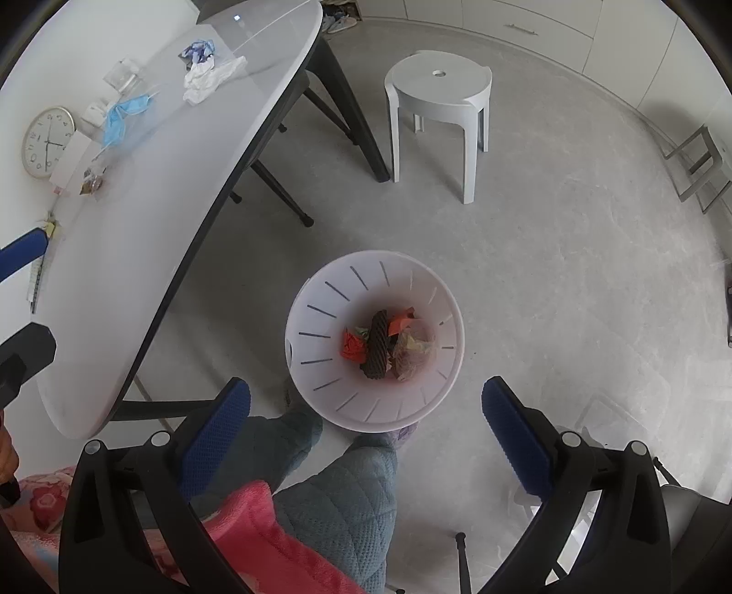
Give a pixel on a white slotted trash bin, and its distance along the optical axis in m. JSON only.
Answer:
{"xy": [319, 293], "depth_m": 0.438}

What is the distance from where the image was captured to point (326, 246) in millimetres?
1003

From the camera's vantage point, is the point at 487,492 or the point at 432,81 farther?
the point at 487,492

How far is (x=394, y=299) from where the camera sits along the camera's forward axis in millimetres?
548

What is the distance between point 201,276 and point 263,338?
473 mm

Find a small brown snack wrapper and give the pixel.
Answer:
[94, 179]

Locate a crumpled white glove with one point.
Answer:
(207, 75)

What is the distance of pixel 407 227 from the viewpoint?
94.5 centimetres

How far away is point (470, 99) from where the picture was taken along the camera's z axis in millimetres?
522

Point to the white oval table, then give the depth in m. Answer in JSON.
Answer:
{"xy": [136, 220], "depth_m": 0.234}

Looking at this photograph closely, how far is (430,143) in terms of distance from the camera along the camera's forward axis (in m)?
0.99

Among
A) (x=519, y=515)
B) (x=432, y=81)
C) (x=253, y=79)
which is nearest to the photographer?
(x=253, y=79)

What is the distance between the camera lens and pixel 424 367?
56.3cm

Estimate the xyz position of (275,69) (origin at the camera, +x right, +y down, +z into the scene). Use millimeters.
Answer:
(-101, -261, 226)

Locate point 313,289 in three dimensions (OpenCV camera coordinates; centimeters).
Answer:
(-7.7, -1.7, 42.1)

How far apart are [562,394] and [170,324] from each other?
5.478 feet

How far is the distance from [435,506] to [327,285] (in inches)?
33.09

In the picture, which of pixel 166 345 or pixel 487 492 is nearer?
pixel 487 492

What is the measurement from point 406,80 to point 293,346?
696 mm

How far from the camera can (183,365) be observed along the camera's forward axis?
1090 mm

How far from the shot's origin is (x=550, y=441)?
6.3 cm

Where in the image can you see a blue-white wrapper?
[198, 49]

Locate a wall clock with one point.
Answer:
(46, 141)
